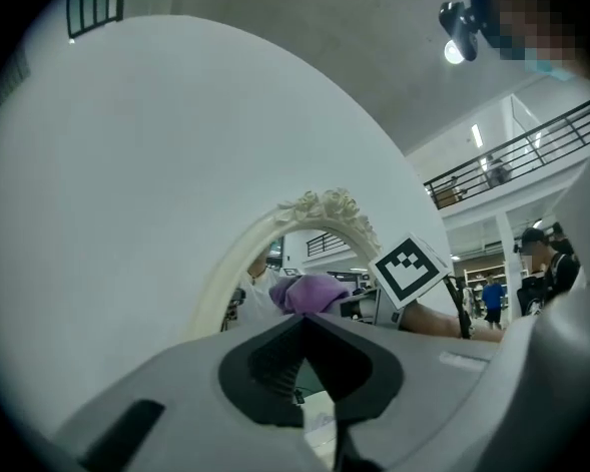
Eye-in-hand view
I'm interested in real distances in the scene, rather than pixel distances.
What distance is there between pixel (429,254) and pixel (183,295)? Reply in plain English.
Pixel (429,254) and pixel (183,295) are 31 centimeters apart.

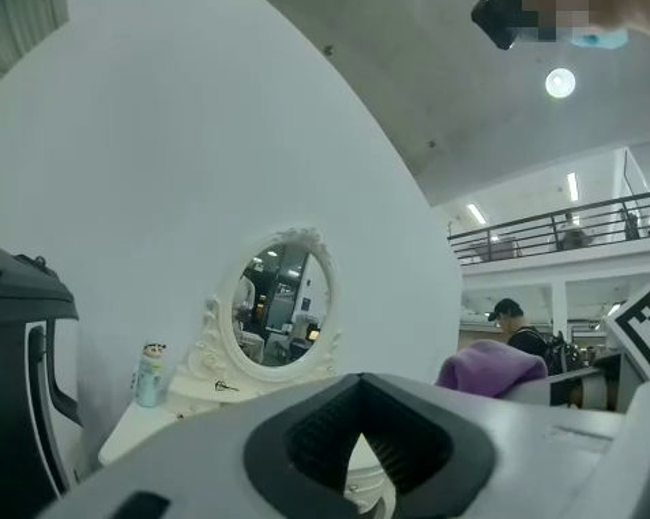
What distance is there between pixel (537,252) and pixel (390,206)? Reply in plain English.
Pixel (537,252) and pixel (390,206) are 366 centimeters apart.

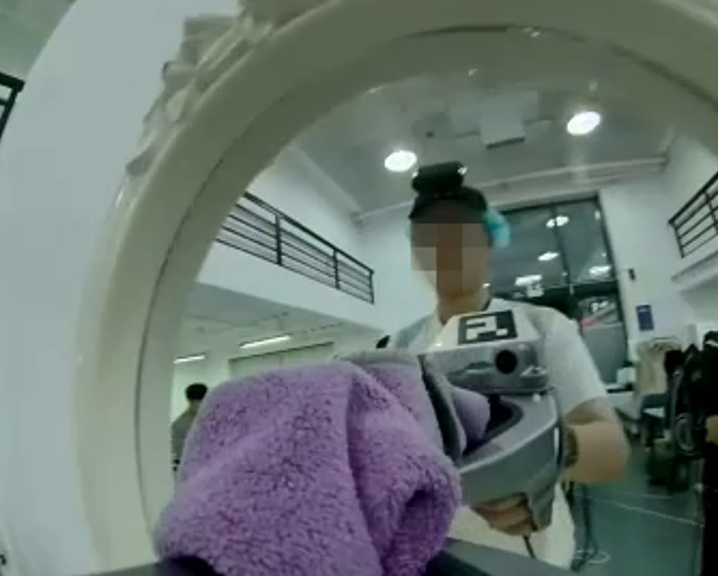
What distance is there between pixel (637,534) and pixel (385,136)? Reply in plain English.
Pixel (637,534) and pixel (385,136) are 555 centimeters apart.

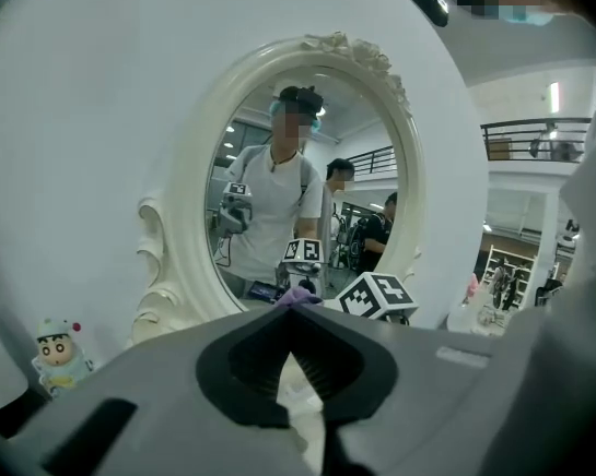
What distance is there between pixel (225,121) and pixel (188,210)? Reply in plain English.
Pixel (225,121) and pixel (188,210) are 14 centimeters apart.

